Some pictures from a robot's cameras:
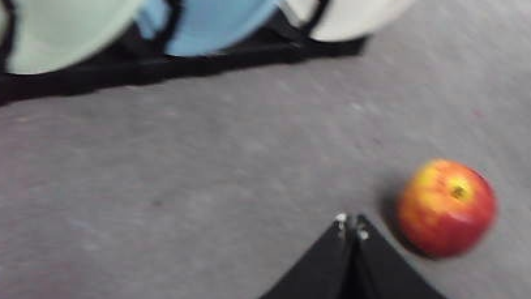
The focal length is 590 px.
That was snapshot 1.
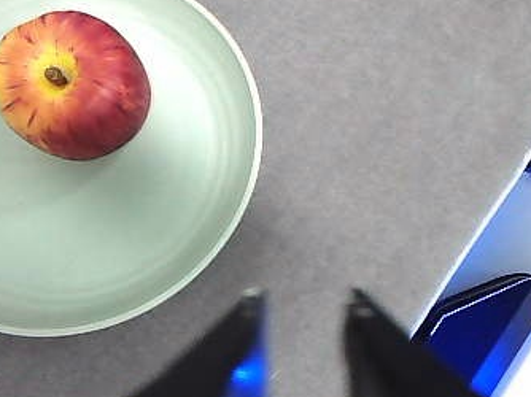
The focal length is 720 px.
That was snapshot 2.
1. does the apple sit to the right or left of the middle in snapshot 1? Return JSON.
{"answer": "right"}
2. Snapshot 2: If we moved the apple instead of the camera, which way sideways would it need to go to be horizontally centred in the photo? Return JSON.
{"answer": "right"}
